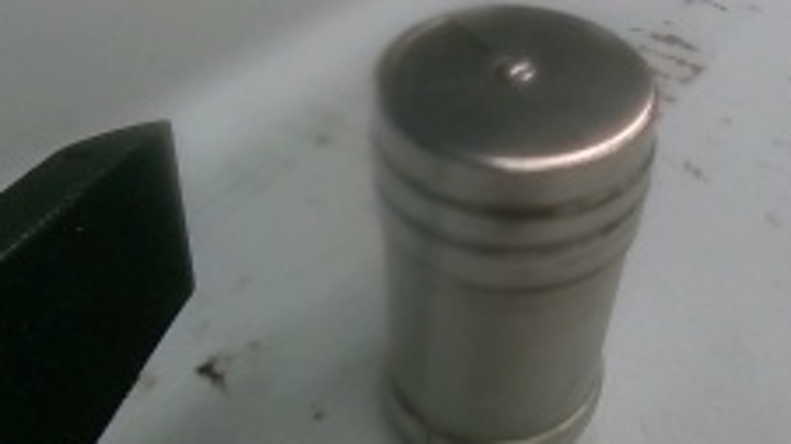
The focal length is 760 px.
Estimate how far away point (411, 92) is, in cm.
10.2
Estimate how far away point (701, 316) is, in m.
0.172
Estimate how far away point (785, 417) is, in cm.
15.4
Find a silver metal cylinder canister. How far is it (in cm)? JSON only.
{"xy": [512, 138], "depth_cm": 9.5}
